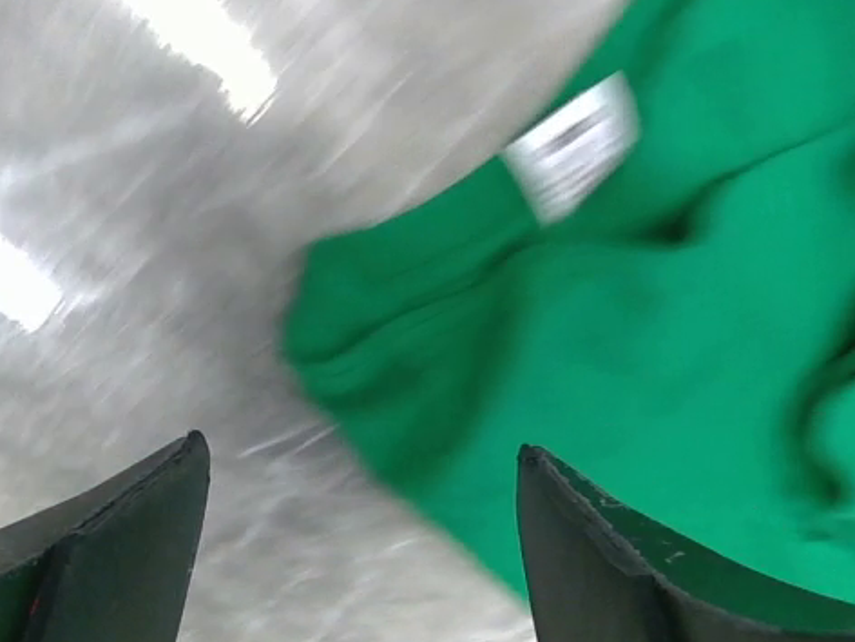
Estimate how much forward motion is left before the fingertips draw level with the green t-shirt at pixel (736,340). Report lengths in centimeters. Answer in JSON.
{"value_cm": 9.4}

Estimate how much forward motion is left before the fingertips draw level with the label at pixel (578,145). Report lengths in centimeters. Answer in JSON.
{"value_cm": 10.4}

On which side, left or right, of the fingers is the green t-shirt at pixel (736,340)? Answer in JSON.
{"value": "right"}

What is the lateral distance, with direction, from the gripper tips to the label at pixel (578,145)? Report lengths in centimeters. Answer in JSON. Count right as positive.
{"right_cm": 6.1}

